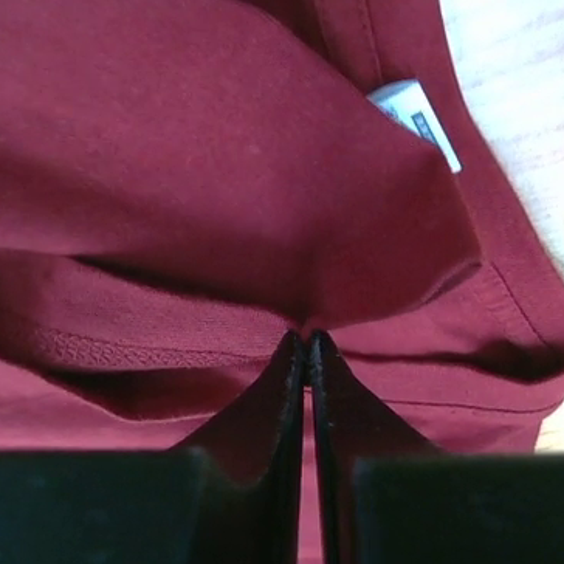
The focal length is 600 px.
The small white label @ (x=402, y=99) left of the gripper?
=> Nope.
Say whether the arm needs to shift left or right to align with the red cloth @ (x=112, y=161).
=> left
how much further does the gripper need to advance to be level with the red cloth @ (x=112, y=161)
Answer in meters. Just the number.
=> 0.031
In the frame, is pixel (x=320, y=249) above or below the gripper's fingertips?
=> Above.
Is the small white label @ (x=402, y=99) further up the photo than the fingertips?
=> Yep.
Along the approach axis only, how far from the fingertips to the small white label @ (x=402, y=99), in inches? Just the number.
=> 1.3
